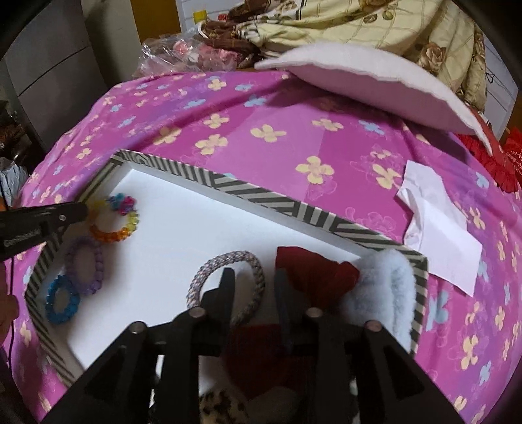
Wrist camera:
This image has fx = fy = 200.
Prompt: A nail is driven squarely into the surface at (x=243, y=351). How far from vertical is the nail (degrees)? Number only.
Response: 11

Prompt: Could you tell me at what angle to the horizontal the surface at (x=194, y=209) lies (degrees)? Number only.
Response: 1

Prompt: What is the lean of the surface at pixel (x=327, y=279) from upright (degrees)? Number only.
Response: 49

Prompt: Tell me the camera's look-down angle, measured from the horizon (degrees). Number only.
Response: 57

